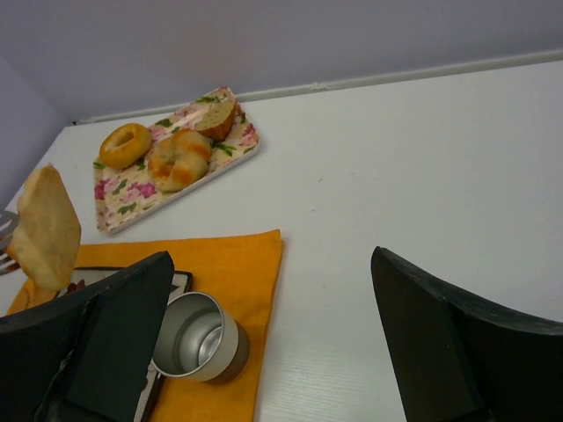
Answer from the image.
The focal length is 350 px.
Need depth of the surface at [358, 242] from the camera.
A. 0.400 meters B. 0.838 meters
A. 0.400 meters
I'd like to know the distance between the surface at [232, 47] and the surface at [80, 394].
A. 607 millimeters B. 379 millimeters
A. 607 millimeters
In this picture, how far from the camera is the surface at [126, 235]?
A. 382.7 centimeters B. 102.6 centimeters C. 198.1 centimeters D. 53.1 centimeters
D. 53.1 centimeters
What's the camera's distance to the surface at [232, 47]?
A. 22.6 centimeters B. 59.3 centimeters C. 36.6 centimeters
B. 59.3 centimeters
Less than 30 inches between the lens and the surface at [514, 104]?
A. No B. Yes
B. Yes
